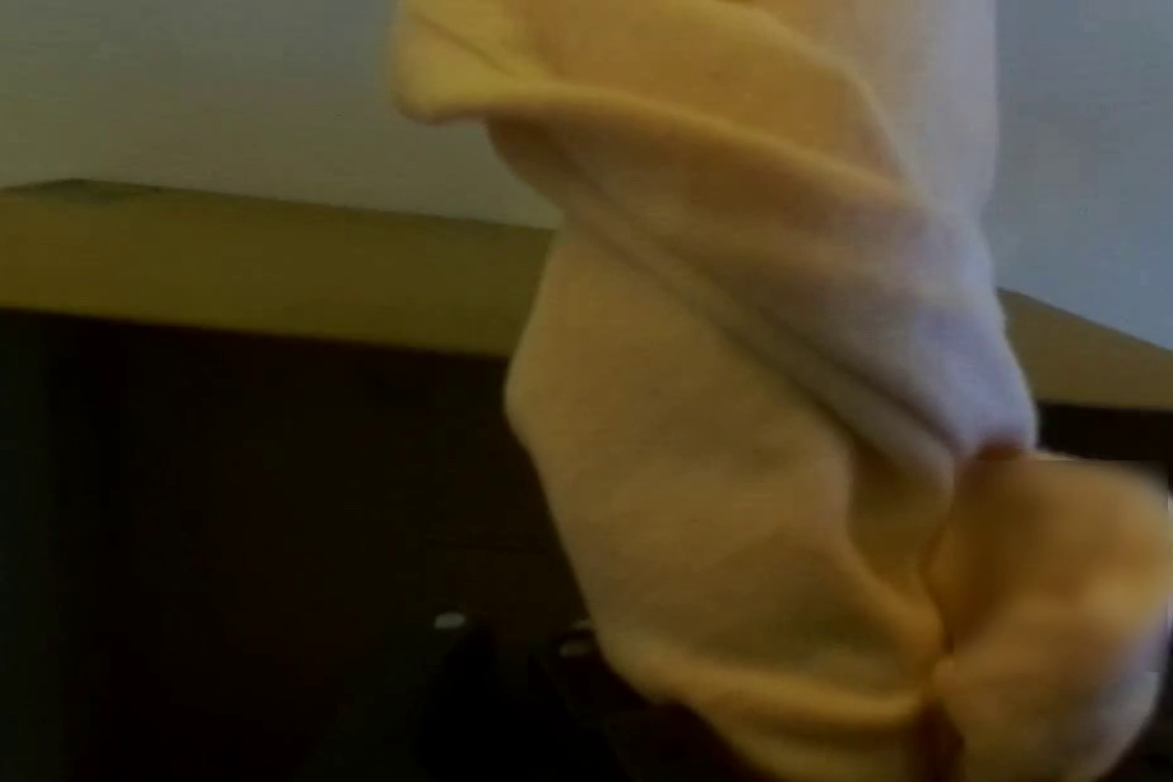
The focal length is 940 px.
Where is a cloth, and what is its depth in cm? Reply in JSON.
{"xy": [755, 473], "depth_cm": 10.1}
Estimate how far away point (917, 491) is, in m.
0.104
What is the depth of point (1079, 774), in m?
0.094
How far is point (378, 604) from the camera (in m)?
0.531
